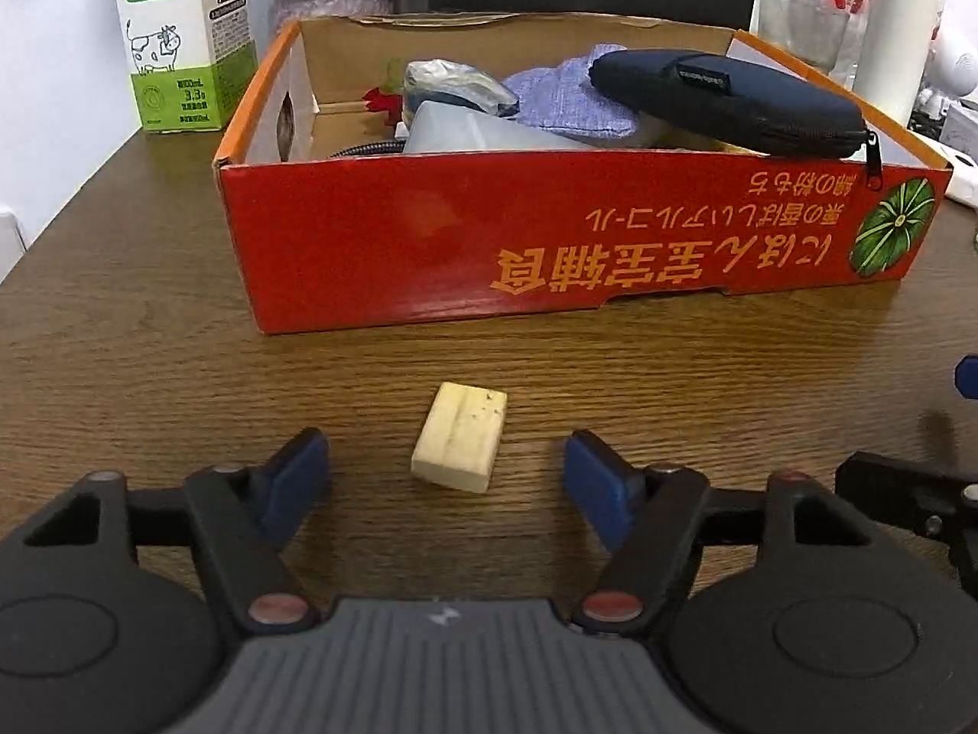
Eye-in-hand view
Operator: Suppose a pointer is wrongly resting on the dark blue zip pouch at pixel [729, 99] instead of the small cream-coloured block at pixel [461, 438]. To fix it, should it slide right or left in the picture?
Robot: left
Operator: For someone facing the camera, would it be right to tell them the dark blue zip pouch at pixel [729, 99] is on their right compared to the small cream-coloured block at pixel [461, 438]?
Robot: no
